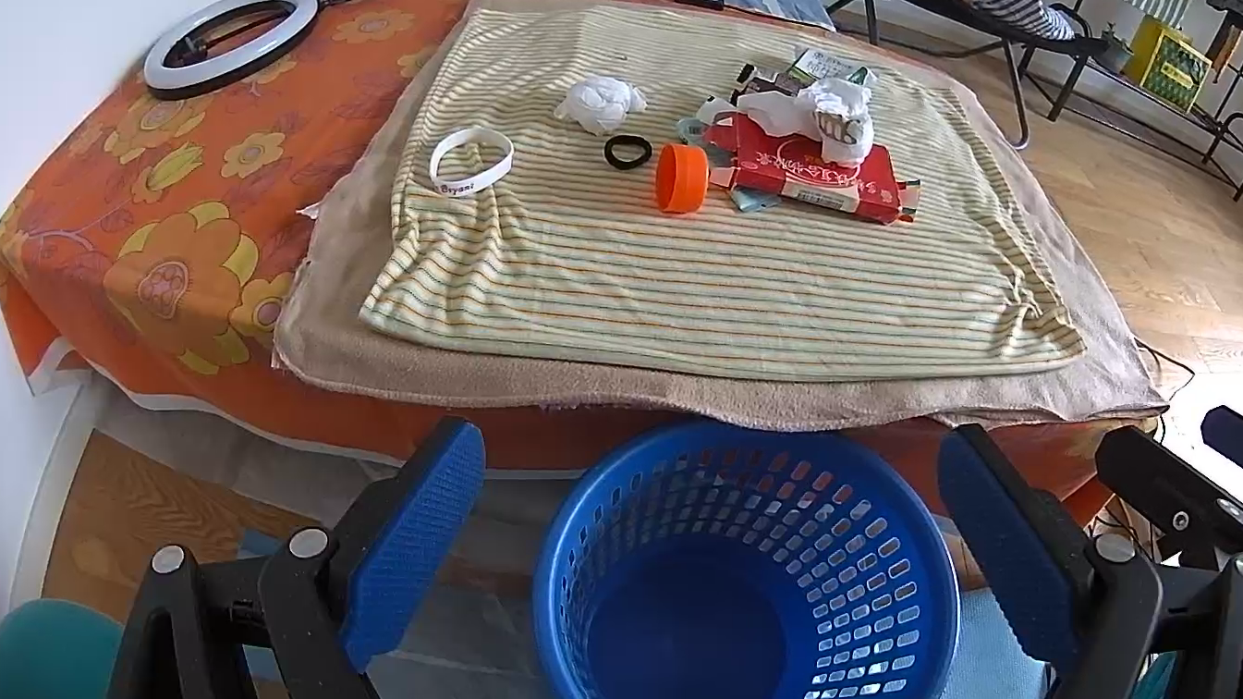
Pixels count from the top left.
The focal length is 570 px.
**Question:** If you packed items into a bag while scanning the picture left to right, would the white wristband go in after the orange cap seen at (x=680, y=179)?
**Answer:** no

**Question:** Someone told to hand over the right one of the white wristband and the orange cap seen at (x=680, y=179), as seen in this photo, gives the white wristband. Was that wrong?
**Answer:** yes

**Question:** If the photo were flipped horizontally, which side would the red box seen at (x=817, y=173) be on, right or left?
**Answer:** left

